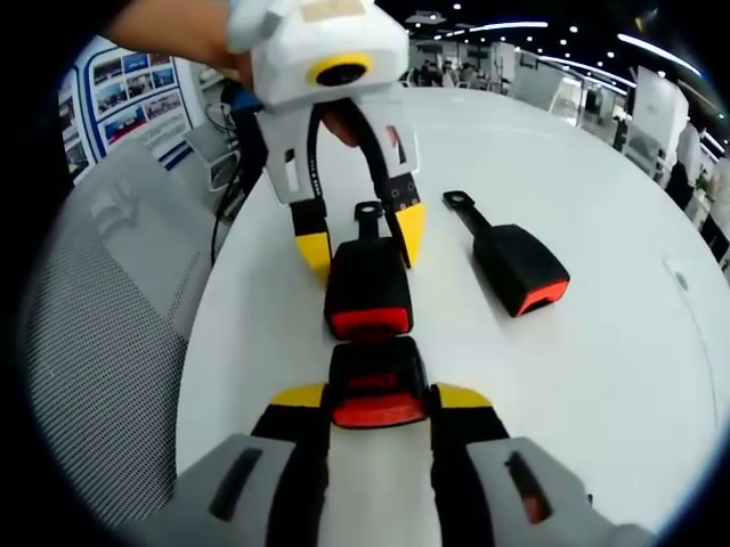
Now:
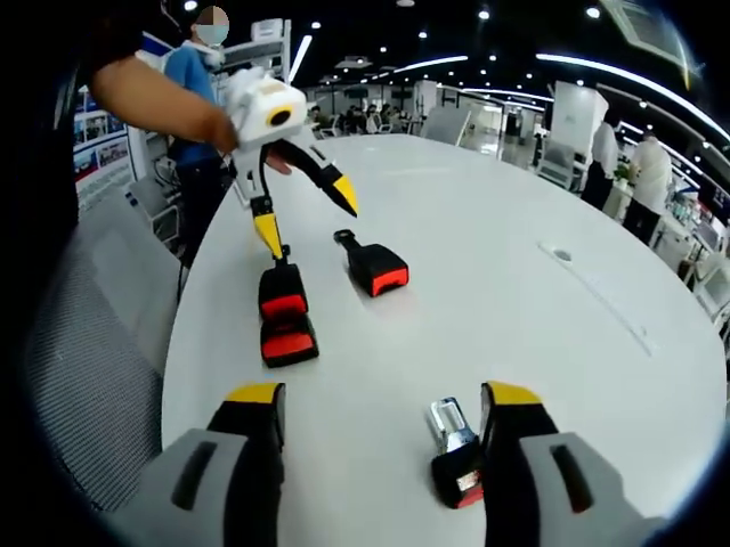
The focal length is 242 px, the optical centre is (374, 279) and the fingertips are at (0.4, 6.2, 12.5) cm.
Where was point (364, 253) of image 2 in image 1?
[502, 242]
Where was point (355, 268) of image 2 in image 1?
[488, 261]
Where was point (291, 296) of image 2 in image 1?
[382, 309]
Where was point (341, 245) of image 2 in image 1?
[457, 215]
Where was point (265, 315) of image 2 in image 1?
[337, 332]
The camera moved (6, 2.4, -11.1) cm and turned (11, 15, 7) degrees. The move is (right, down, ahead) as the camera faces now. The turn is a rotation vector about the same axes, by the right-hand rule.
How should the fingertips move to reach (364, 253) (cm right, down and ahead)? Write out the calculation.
Same point in image 1: (502, 242)
Lens distortion: too large to triangulate
Estimated depth: about 28.9 cm
Right of the camera = (x - centre x) * depth / focal length = (364 - 374) * 28.9 / 242 = -1.2 cm
Down from the camera = (y - centre y) * depth / focal length = (253 - 279) * 28.9 / 242 = -3.1 cm
Offset = (right, down, depth) - fingertips = (-1.2, -3.1, 28.9) - (0.4, 6.2, 12.5) = (-1.6, -9.3, 16.4) cm
Between the fingers? no
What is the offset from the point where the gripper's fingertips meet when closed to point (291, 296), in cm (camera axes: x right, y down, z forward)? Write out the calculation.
Same point in image 1: (382, 309)
Lens distortion: small
Corrected for the turn = (382, 309) rotated by (-11, -15, -7) degrees = (323, 362)
Shift in y = 362 - 296 = 66 px
Pixels from centre = 362 - 279 = 83 px
Depth = (focal length * move down - pixels from centre * move ahead) / shift = (242 * 2.4 - 83 * (-11.1)) / 66 = (580.8 - (-921.3)) / 66 = 1502.1 / 66 = 22.8 cm
Right of the camera: about -8.1 cm
Down from the camera: about 1.7 cm
Offset = (right, down, depth) - fingertips = (-8.1, 1.7, 22.8) - (0.4, 6.2, 12.5) = (-8.5, -4.5, 10.3) cm
Between the fingers? no
